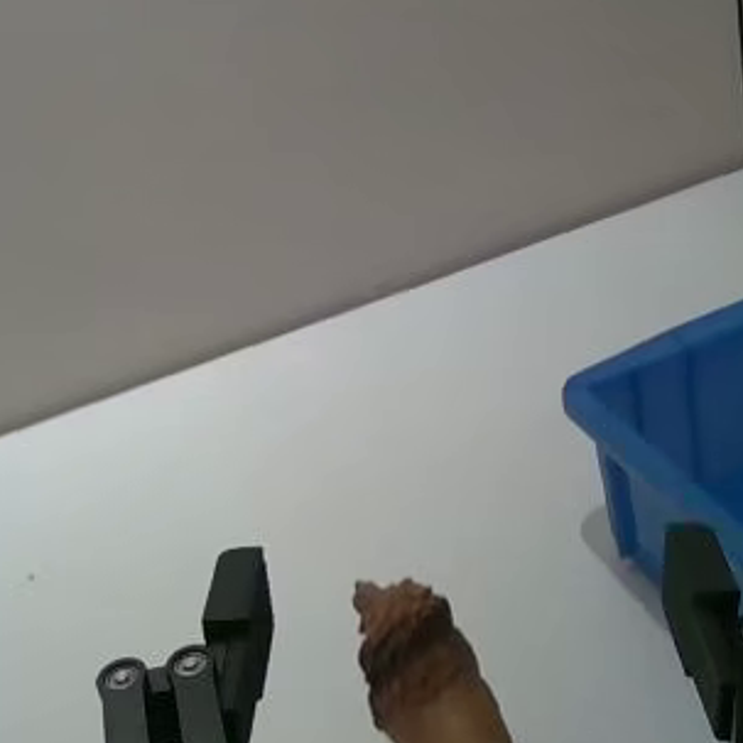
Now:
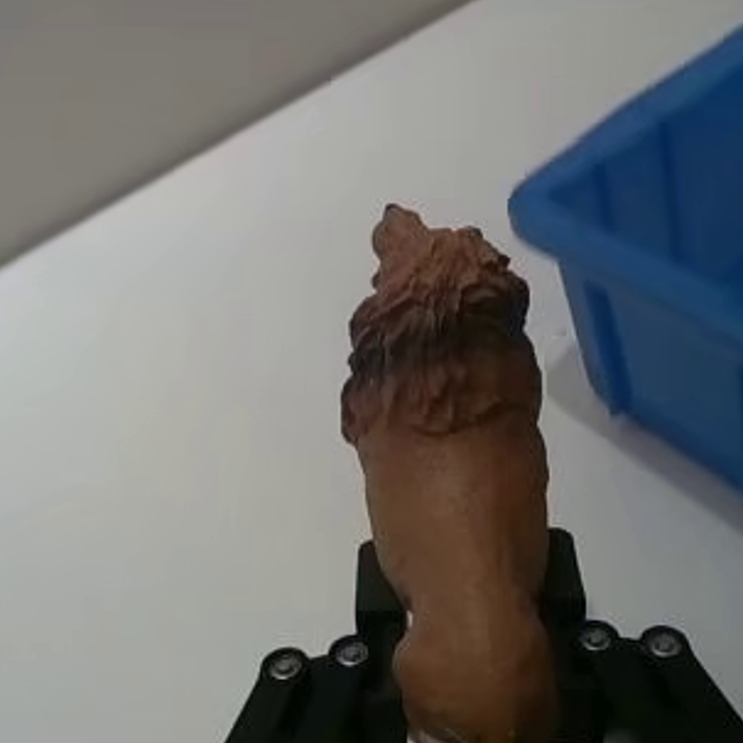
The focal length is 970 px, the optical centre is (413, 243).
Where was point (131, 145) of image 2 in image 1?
[316, 287]
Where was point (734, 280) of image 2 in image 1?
[740, 478]
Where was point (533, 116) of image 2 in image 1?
[629, 321]
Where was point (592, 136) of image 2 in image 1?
[634, 351]
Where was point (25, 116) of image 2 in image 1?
[245, 253]
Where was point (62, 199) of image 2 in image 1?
[257, 319]
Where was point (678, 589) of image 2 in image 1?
[633, 687]
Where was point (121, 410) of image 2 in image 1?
[271, 485]
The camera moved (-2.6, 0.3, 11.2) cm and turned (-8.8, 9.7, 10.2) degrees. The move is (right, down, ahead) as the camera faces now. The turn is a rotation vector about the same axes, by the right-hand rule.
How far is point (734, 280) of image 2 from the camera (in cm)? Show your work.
Same point in image 1: (740, 478)
Lens distortion: small
Corrected for the turn = (740, 478) rotated by (8.8, -9.7, -10.2) degrees = (582, 275)
Parallax in x = 582 - 734 = -152 px
Pixels from centre = 582 - 413 = 169 px
Depth = (focal length × move right - pixels from centre × move ahead) / parallax = (970 × (-2.6) - 169 × 11.2) / (-152) = (-2522 - 1892.8) / (-152) = -4414.8 / (-152) = 29.0 cm
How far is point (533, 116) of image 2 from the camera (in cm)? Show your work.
Same point in image 1: (629, 321)
Lens distortion: small
Corrected for the turn = (629, 321) rotated by (8.8, -9.7, -10.2) degrees = (459, 148)
Parallax in x = 459 - 533 = -74 px
Pixels from centre = 459 - 413 = 46 px
Depth = (focal length × move right - pixels from centre × move ahead) / parallax = (970 × (-2.6) - 46 × 11.2) / (-74) = (-2522 - 515.2) / (-74) = -3037.2 / (-74) = 41.0 cm
